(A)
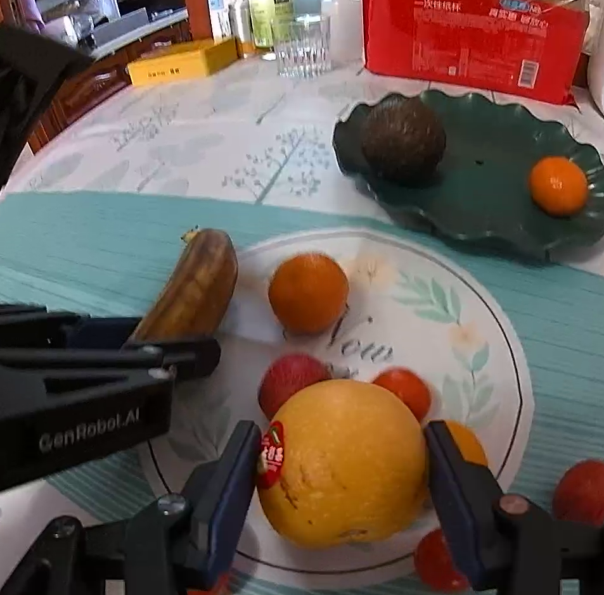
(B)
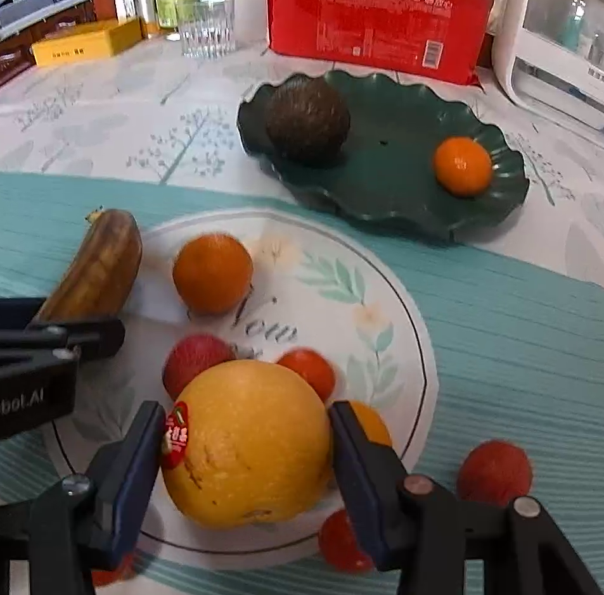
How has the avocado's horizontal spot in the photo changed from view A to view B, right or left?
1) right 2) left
2) left

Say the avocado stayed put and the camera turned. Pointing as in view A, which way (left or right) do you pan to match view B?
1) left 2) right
2) right

